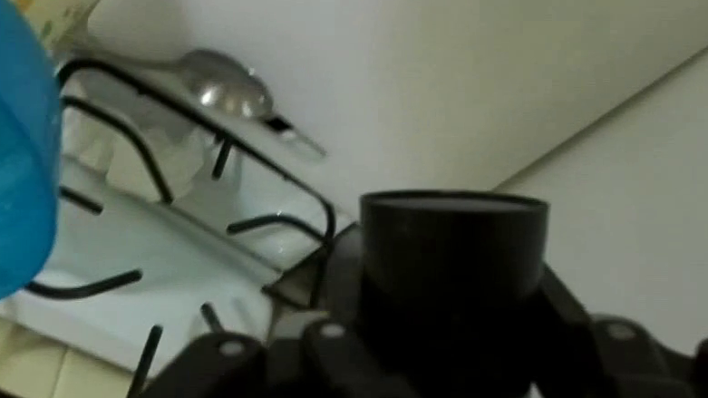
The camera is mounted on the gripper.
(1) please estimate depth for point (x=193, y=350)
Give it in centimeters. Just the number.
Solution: 11.8
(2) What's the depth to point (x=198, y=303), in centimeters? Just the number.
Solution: 50.3
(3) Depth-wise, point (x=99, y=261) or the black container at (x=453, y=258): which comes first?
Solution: black container at (x=453, y=258)
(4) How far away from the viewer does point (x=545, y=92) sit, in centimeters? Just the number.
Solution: 44.3
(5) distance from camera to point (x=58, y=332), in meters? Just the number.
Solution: 0.445
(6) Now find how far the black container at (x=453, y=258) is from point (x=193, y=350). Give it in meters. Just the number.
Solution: 0.054
